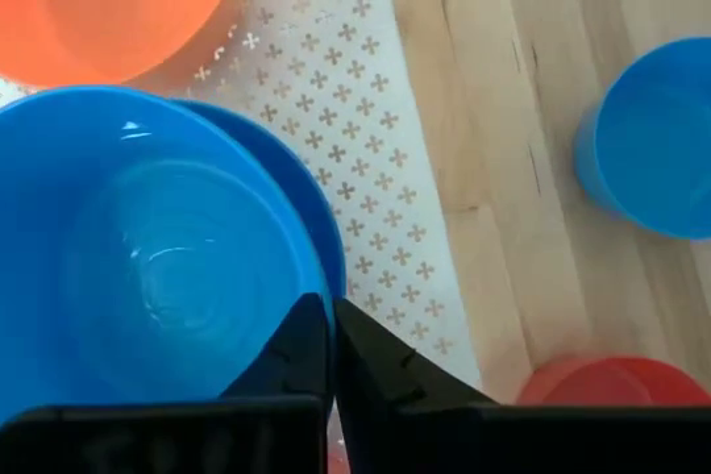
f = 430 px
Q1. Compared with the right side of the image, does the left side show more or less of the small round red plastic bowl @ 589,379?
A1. less

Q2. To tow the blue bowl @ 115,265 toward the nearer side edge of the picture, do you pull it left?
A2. yes

